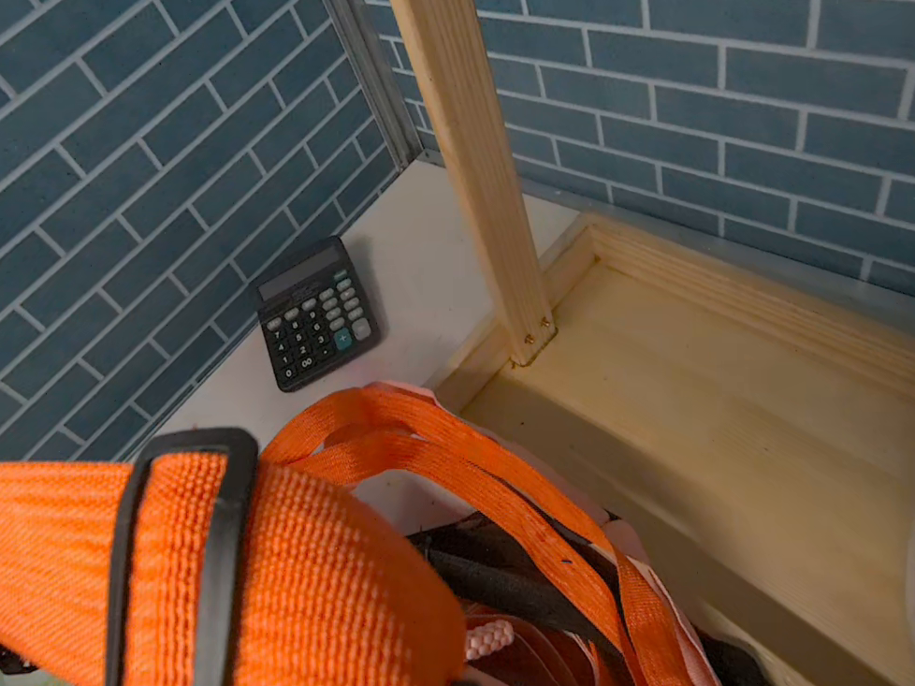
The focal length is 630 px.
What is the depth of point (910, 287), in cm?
50.7
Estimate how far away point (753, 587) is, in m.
0.411
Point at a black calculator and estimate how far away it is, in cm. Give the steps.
Pixel: (320, 327)
Edges: (264, 334), (363, 292)
Span in pixels = √((363 - 264)² + (334 - 292)²) = 108 px
Real span ≈ 11.5 cm
Depth = focal length · real span / span in pixels = 630 · 11.5 / 108 = 67.1 cm
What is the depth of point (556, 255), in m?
0.565
